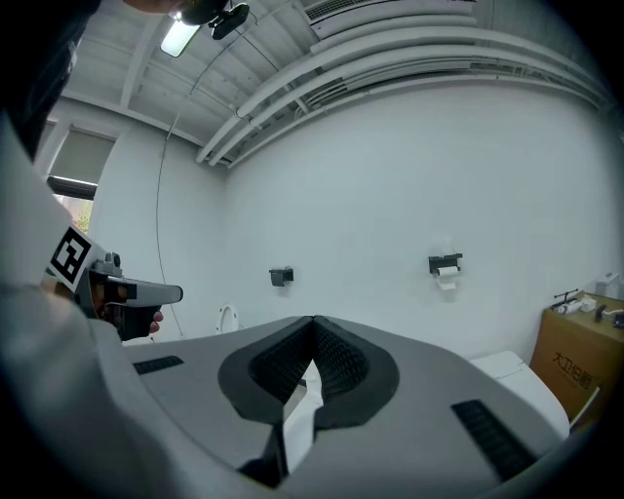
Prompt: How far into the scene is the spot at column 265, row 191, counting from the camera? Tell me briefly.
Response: Depth: 1.41 m.

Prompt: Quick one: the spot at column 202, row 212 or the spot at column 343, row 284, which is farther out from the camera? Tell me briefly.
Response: the spot at column 202, row 212

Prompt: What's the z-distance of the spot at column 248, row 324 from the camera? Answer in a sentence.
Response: It's 1.44 m away.

